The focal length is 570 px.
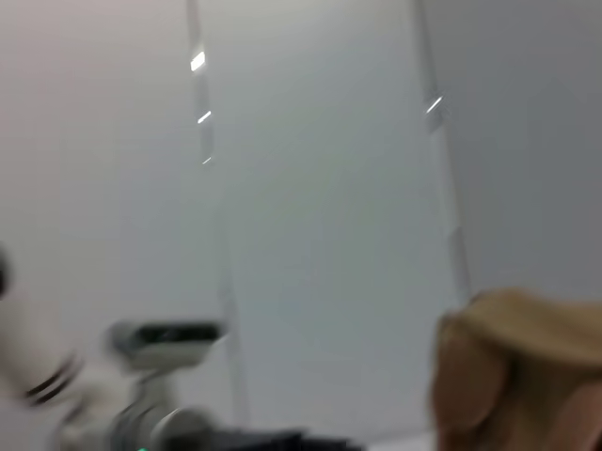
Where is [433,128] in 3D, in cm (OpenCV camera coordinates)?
(22.2, -17.4, 100.9)

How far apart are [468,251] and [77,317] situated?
635 mm

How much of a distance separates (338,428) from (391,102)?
1.820 ft

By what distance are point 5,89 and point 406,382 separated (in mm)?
759

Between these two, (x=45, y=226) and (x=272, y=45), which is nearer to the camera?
(x=45, y=226)

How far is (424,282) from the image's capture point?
38.30 inches

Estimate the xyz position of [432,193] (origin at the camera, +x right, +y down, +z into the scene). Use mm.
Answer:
(219, -59, 1000)

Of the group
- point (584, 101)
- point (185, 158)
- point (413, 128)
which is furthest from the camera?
point (413, 128)

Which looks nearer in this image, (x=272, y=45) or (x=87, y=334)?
(x=87, y=334)

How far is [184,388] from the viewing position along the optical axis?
2.775ft

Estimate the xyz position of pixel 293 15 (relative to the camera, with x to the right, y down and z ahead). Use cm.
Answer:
(-2.3, -35.7, 96.7)

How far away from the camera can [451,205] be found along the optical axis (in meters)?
1.001

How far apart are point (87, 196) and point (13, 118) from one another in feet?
0.488

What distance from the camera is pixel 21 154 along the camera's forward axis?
819 millimetres

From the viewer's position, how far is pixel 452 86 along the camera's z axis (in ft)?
3.177

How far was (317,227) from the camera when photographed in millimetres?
931

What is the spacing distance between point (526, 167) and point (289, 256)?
387mm

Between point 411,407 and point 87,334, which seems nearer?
point 87,334

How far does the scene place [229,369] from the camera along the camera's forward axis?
0.865 m

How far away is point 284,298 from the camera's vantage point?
901 mm

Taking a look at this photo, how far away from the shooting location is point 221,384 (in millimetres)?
860

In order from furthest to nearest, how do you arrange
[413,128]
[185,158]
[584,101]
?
[413,128] > [185,158] > [584,101]

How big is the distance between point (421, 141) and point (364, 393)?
44.3 centimetres
